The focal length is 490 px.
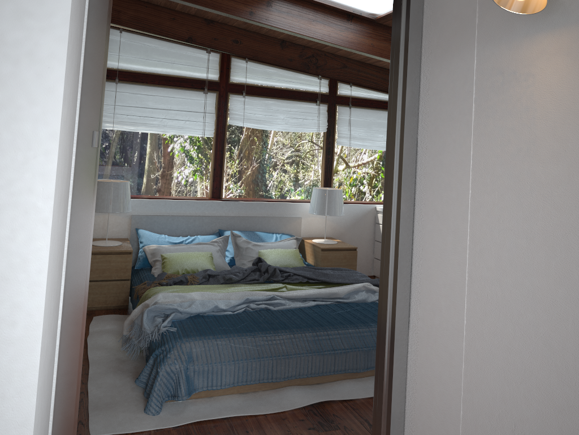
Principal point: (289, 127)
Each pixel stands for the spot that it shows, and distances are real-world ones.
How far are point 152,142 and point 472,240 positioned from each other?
14.5 feet

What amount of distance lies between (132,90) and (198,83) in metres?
0.71

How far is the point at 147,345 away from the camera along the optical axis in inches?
125

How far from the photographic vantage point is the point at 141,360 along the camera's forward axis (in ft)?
10.7

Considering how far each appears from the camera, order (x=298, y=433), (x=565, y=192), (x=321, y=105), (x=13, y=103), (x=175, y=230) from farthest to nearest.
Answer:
(x=321, y=105), (x=175, y=230), (x=298, y=433), (x=565, y=192), (x=13, y=103)

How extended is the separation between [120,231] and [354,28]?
10.0 ft

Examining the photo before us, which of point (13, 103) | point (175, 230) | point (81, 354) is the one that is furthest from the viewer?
point (175, 230)

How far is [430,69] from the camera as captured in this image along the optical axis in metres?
1.46

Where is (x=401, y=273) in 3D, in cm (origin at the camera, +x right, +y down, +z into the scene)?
(33, 43, 145)

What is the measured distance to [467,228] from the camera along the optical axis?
127 cm

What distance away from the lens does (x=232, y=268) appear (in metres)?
4.17

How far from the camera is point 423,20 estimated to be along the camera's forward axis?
1513mm

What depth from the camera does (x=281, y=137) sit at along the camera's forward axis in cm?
579

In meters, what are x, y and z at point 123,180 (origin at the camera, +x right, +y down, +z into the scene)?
(-1.61, 0.51, 4.79)

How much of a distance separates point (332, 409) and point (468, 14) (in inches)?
96.3

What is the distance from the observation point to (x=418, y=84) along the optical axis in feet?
4.91

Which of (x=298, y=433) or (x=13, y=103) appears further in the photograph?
(x=298, y=433)

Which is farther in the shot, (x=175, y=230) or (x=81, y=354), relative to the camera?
(x=175, y=230)

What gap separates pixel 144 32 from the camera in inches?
208

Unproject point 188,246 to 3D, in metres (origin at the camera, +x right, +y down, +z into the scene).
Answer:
(-0.97, 1.12, 4.70)

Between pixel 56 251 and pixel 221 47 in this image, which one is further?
pixel 221 47

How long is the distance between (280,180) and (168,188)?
129 cm

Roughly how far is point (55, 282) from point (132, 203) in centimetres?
443
